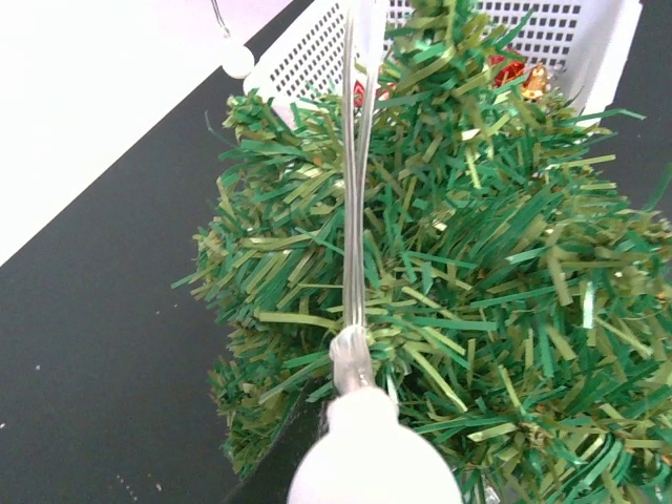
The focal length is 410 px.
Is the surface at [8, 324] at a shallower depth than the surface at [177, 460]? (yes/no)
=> no
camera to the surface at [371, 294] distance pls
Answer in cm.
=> 10.0 cm
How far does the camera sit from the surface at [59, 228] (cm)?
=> 54.6 cm
